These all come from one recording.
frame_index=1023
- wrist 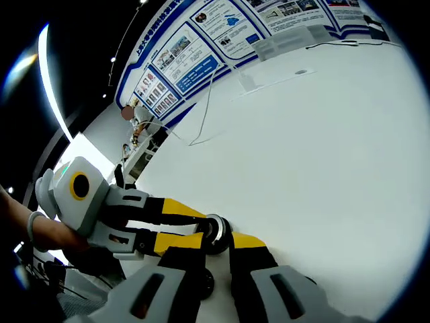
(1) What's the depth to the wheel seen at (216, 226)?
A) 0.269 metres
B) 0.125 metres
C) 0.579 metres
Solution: B
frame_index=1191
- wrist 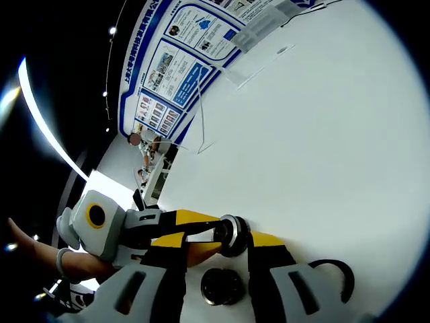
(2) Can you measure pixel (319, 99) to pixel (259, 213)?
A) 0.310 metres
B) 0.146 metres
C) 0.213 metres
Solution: B
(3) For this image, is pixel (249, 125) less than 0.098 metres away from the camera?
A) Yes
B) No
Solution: B
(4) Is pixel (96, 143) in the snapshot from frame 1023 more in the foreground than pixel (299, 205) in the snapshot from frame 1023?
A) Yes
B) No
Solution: B
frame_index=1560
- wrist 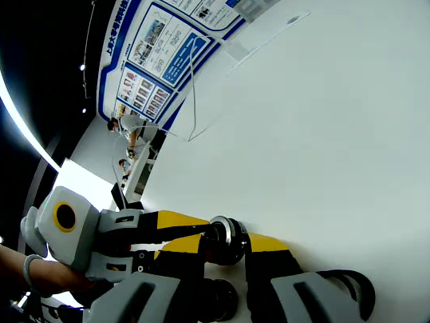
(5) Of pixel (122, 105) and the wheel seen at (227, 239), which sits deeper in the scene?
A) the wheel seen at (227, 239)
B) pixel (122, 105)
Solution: B
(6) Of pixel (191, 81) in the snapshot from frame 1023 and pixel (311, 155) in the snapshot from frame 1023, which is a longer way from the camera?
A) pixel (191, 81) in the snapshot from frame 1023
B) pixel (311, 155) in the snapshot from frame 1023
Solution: A
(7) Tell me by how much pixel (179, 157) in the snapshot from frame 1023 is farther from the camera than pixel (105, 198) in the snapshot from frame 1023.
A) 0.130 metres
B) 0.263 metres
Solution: B
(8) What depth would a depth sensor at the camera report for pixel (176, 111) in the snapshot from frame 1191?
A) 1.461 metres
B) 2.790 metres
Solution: B
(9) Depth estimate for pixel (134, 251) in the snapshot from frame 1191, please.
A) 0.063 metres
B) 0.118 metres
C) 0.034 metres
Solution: B
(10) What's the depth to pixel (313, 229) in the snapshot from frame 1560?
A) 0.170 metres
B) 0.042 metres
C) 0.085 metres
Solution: C
